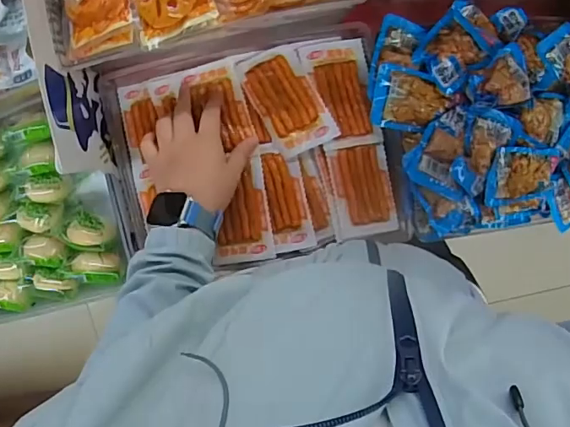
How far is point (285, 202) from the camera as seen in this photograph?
57.0 cm

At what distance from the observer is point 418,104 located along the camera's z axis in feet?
1.807

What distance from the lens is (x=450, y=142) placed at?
550mm

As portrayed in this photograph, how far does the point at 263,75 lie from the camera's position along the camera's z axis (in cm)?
56.4

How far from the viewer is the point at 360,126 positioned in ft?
1.874

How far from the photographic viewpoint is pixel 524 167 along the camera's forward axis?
1.830 ft

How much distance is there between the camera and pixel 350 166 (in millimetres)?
574

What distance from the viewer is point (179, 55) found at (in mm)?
567

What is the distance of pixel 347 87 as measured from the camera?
569 millimetres

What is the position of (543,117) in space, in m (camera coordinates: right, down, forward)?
(0.296, -0.122, 0.542)

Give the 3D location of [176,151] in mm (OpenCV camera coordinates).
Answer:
(-106, -64, 517)
